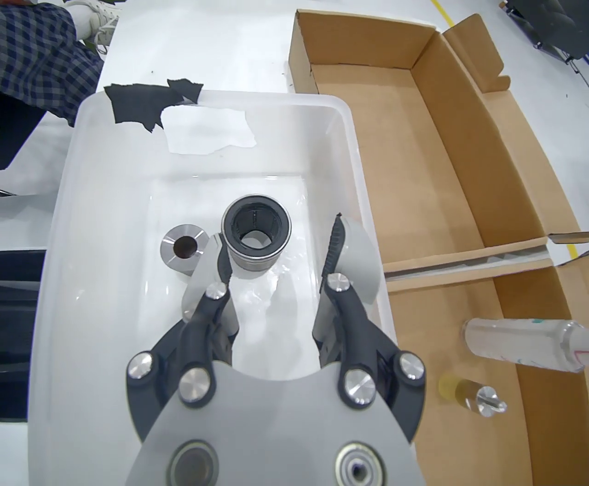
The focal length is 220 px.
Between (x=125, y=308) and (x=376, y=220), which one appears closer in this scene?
(x=125, y=308)

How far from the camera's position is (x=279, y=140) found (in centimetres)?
20.5

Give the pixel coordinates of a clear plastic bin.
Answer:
(64,193)

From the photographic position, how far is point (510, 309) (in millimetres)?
230

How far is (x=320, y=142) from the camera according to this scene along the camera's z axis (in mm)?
206

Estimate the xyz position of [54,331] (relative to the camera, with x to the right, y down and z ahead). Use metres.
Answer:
(-0.131, 0.056, 0.118)

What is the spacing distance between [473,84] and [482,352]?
316 millimetres

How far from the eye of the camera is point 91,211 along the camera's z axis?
15.7cm

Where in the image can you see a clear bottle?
(521, 345)

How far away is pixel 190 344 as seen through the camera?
6.8 cm

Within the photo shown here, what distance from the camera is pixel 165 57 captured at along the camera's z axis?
0.295m

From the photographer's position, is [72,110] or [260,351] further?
[72,110]

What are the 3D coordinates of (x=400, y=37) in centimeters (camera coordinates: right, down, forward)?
(16.6, -27.9, 29.0)

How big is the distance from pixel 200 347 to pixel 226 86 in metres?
0.328

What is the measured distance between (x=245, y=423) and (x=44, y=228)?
608 millimetres

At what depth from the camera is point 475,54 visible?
31.4cm

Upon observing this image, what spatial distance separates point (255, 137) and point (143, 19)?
332 mm

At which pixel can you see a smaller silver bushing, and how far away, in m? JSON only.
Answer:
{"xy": [183, 248], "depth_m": 0.178}

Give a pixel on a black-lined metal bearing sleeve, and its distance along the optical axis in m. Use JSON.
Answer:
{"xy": [256, 238], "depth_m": 0.230}

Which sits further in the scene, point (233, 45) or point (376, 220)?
point (233, 45)

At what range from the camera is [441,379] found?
21.0cm
